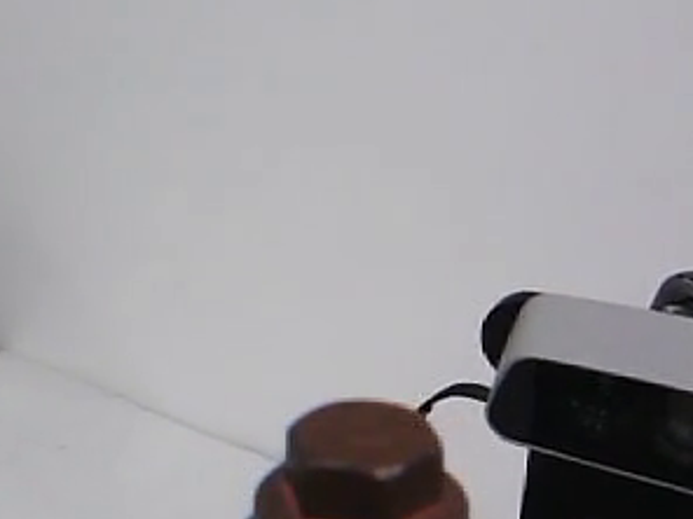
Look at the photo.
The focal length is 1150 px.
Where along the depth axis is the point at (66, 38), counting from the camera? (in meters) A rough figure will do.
~0.72 m
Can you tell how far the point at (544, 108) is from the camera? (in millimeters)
~651 mm
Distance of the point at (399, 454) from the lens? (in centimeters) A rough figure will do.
~10 cm
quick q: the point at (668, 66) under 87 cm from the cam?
yes
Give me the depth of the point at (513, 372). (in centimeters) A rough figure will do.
~22 cm
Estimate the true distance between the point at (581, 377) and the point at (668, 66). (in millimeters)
~452 mm
